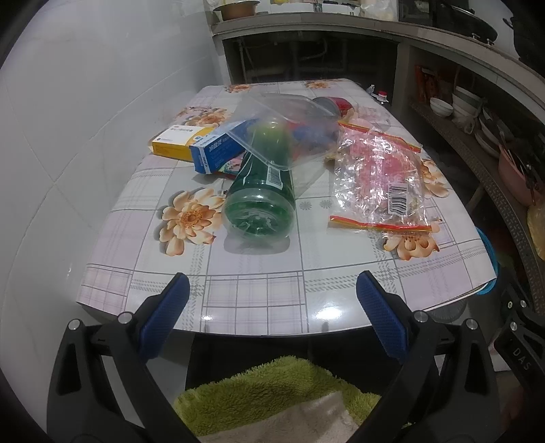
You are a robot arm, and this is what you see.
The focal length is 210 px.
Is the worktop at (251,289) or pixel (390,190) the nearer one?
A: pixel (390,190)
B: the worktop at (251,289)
B: the worktop at (251,289)

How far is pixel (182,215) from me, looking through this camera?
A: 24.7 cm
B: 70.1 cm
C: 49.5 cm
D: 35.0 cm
A: 24.7 cm

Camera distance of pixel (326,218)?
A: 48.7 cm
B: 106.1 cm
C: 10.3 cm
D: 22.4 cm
D: 22.4 cm

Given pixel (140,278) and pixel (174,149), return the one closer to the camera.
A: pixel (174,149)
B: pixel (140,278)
B: pixel (140,278)

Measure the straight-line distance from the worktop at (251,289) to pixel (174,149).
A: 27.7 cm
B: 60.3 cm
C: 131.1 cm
A: 27.7 cm

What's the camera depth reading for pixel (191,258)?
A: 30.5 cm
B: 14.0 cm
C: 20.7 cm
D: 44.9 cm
C: 20.7 cm

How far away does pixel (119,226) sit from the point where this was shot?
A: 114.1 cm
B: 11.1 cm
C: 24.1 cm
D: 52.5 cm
C: 24.1 cm

